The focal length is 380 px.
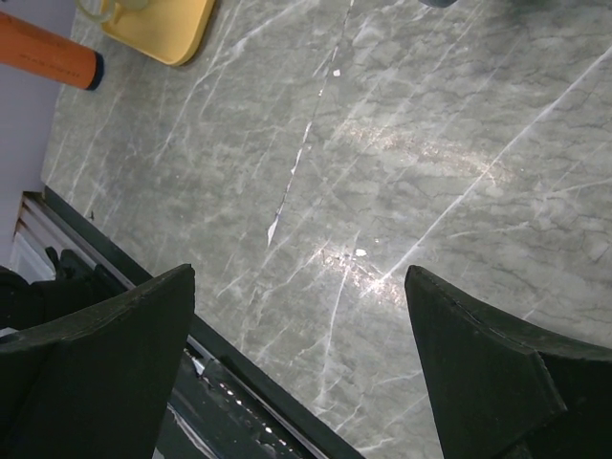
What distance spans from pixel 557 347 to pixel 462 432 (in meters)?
0.038

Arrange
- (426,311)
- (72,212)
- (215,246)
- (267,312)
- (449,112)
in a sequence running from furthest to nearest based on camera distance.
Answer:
(72,212)
(215,246)
(267,312)
(449,112)
(426,311)

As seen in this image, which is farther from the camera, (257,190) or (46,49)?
(46,49)

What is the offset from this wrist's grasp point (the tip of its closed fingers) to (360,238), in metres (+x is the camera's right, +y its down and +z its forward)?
(0.041, -0.010, 0.128)

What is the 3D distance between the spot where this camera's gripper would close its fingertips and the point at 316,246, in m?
0.151

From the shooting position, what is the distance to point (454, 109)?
24.4 centimetres

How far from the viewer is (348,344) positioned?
27.9 cm

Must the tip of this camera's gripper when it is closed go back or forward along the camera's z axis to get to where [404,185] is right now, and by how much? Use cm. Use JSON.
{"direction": "forward", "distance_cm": 11.1}

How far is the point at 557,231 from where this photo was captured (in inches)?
8.21

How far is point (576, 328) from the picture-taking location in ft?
0.662

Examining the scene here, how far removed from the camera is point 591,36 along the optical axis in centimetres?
20.4

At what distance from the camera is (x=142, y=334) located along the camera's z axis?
0.343ft

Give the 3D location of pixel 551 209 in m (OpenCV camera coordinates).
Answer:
(0.135, -0.010, 0.211)

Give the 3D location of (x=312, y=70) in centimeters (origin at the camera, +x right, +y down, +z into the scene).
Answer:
(-0.1, -13.0, 31.0)

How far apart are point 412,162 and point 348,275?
9.4 centimetres

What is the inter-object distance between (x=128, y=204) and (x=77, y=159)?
0.523 feet

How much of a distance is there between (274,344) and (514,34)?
0.924ft

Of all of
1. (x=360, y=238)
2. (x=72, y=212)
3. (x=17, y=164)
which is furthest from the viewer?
(x=17, y=164)

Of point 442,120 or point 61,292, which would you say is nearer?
point 442,120

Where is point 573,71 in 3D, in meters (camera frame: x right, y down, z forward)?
(0.145, -0.087, 0.208)

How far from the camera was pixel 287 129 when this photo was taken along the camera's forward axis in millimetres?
322

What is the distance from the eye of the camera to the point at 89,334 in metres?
0.081

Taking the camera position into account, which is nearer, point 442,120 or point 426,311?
point 426,311

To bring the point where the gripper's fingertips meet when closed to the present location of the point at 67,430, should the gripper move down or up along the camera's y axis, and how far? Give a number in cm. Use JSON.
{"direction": "down", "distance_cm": 2.3}

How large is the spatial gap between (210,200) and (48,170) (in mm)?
404

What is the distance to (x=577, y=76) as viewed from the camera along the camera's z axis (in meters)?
0.207
